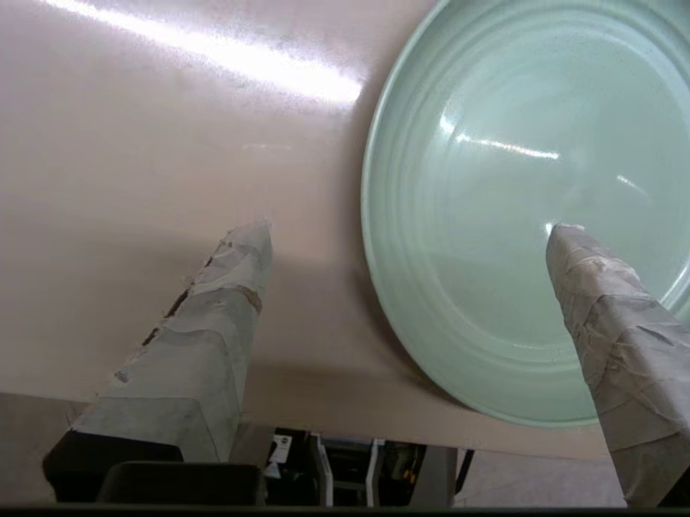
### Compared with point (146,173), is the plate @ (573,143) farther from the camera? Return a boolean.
true

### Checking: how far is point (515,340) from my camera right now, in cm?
21.1 cm

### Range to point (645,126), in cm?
20.8 cm

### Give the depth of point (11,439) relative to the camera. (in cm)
104.7 cm

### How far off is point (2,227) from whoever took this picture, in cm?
17.0 cm

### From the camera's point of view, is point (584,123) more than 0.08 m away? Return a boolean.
true

